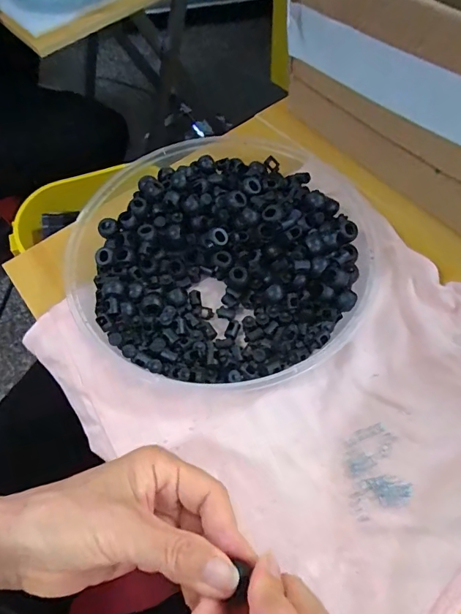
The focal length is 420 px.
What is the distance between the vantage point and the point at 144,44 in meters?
1.492

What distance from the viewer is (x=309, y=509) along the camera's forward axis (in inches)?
10.20

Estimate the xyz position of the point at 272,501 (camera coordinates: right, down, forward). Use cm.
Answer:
(2.6, 12.1, 26.2)

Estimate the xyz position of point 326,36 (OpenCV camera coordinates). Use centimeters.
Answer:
(7.8, -22.1, 33.8)

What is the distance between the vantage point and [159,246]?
34.8 cm

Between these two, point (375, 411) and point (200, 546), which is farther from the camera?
point (375, 411)

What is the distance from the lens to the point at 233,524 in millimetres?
222

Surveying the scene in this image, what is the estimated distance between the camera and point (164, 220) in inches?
13.76

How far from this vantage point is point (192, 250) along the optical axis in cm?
34.7

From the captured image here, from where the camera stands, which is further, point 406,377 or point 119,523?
point 406,377

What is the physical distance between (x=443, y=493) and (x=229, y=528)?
13.6cm

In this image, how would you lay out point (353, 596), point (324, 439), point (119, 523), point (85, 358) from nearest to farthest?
point (119, 523) < point (353, 596) < point (324, 439) < point (85, 358)

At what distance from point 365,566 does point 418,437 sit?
0.086 meters

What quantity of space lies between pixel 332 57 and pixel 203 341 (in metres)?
0.266

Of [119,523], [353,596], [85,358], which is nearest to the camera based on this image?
[119,523]

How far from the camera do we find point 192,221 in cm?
34.9

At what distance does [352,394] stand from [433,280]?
0.367ft

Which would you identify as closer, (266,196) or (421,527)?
(421,527)

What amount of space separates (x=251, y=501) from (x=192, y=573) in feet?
0.229

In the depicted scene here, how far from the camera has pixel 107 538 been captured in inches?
8.06

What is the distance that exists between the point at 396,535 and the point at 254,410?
0.366 feet

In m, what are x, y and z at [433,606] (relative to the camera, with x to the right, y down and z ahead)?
(0.111, 0.164, 0.234)

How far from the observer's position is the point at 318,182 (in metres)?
0.395
